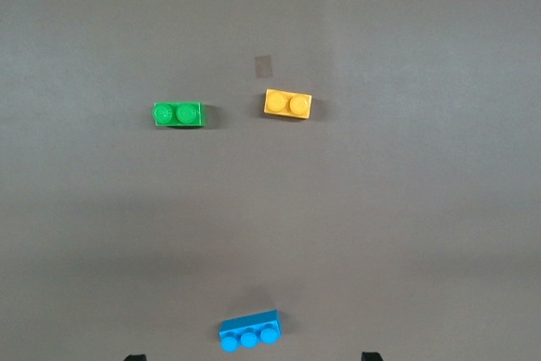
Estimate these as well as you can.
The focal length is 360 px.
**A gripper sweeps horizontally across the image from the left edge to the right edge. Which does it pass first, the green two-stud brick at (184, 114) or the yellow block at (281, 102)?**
the green two-stud brick

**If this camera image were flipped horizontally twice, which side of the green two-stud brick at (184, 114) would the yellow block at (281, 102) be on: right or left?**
right

